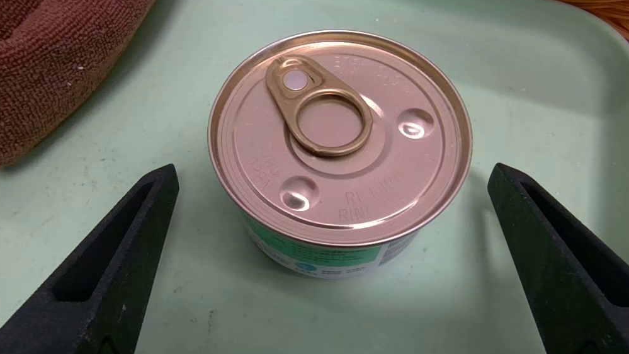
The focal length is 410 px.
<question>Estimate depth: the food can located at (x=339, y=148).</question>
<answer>The range from the camera to the food can located at (x=339, y=148) is 0.101 metres.</answer>
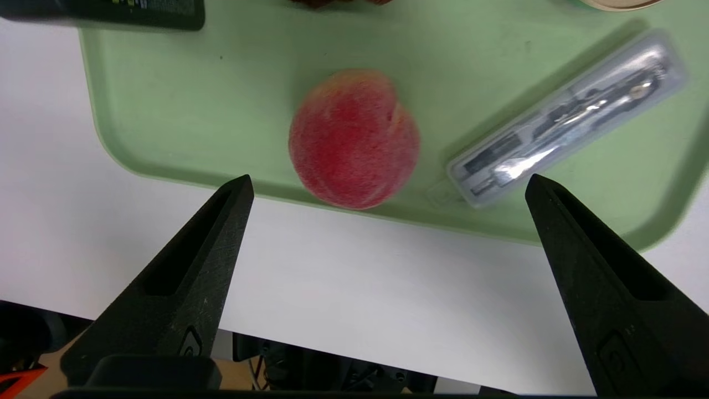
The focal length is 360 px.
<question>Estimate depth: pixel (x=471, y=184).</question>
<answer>The range from the camera to pixel (x=471, y=184) is 0.218 metres.</answer>
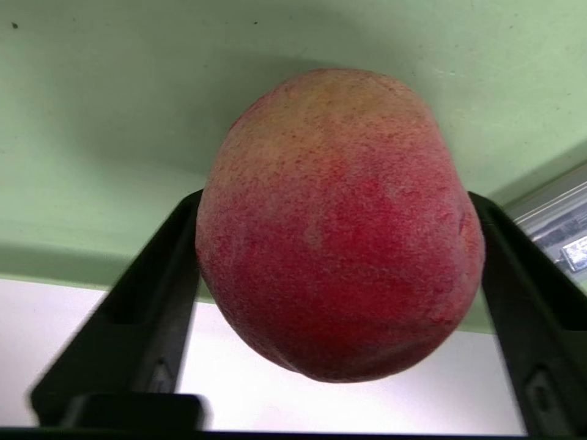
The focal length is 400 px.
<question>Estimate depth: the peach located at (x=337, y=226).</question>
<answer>The range from the camera to the peach located at (x=337, y=226) is 0.074 metres.</answer>
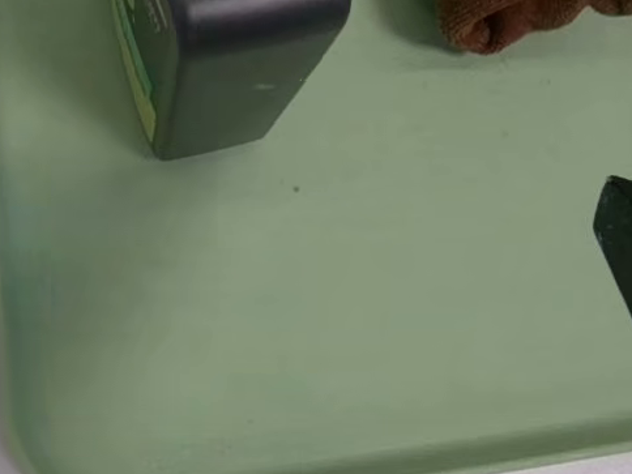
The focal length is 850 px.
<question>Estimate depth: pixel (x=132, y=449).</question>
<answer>The range from the camera to pixel (x=132, y=449) is 0.227 metres.</answer>
